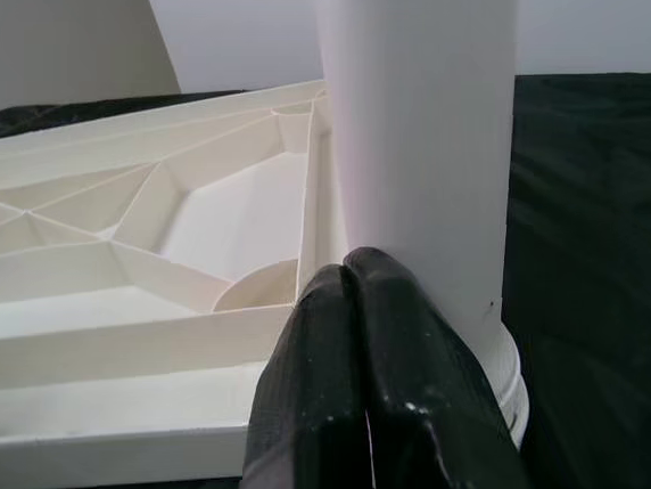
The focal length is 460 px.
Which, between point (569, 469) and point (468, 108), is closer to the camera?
point (468, 108)

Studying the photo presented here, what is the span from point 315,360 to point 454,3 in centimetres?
6.1

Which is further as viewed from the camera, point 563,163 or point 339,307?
point 563,163

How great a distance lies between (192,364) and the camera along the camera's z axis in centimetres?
15.5

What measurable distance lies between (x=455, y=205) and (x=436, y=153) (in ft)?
0.04

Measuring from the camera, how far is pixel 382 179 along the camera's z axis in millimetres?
97

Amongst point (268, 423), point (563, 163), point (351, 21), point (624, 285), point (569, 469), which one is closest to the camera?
point (268, 423)

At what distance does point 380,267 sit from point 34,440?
0.11 metres

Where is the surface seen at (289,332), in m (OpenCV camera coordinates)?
(-0.005, 0.013, 0.070)

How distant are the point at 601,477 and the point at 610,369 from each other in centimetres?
5.1

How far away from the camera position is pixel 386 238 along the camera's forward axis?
0.330ft

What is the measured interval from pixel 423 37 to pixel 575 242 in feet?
0.77

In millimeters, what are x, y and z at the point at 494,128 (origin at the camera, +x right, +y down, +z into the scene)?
(33, -23, 91)

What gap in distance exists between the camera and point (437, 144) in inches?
3.55

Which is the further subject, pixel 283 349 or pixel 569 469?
pixel 569 469

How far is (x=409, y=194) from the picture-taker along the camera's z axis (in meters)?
0.10

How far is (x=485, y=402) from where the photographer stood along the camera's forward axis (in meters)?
0.06

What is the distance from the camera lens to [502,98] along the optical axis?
89 mm

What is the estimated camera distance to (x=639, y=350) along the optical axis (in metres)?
0.19

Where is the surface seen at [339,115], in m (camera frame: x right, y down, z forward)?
(0.003, -0.028, 0.101)

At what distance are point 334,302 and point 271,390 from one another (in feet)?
0.06

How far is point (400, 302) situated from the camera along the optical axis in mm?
69

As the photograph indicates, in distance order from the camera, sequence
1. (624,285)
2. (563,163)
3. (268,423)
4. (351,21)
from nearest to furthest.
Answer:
(268,423), (351,21), (624,285), (563,163)
